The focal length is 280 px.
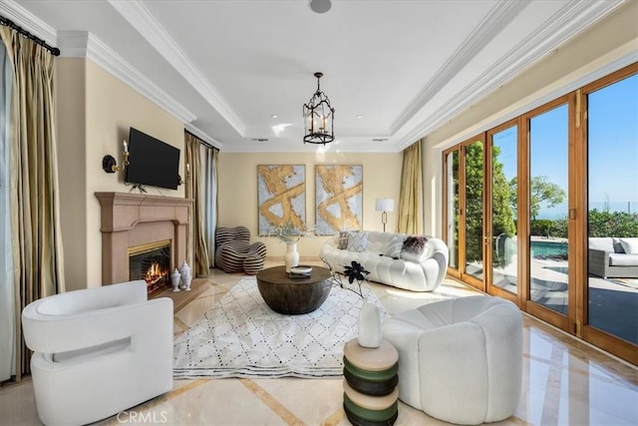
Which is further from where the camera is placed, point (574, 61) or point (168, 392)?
point (574, 61)

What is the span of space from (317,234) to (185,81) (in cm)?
421

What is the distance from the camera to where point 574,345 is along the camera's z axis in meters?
2.48

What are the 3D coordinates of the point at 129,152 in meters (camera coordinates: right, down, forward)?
(-2.02, -0.65, 2.96)

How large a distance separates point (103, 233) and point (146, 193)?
83 cm

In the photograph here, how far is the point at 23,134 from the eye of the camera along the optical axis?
2.12 m

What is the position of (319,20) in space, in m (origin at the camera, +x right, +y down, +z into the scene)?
(0.00, -1.69, 2.44)

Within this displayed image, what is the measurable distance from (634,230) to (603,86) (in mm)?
1273

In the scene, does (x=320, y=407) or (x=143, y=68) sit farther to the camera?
(x=143, y=68)

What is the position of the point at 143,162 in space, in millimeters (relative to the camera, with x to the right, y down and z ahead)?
(-2021, -584, 3191)

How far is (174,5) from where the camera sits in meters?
2.23

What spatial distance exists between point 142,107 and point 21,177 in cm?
155

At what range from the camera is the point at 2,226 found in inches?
78.4

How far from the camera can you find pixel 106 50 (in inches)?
101

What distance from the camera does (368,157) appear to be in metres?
6.62

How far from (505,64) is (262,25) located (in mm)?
2502

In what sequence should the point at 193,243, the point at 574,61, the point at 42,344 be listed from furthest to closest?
the point at 193,243
the point at 574,61
the point at 42,344

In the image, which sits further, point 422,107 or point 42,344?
point 422,107

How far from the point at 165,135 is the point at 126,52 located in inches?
52.0

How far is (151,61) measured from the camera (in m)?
2.78

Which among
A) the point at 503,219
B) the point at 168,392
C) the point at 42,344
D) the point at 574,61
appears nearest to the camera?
the point at 42,344

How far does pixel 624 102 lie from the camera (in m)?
2.29

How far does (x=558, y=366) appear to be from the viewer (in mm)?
2160
